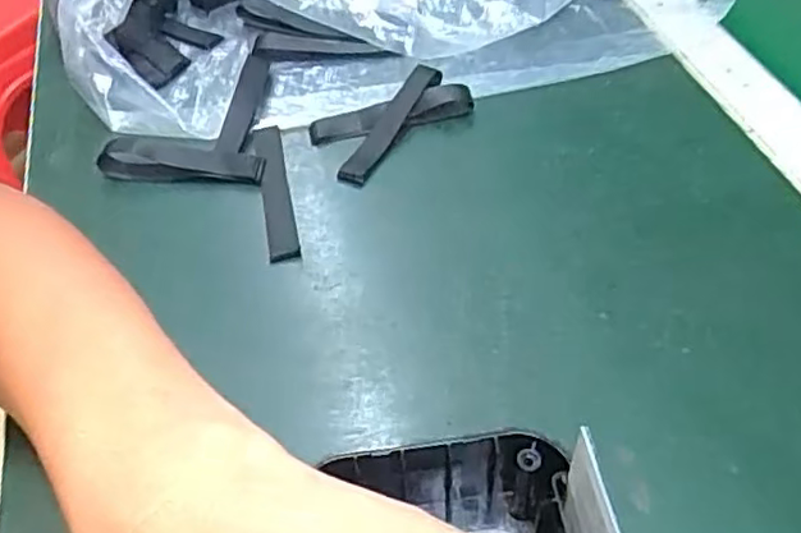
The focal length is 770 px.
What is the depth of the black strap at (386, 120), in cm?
43.8
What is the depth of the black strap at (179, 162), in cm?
43.7
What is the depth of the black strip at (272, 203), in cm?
42.1
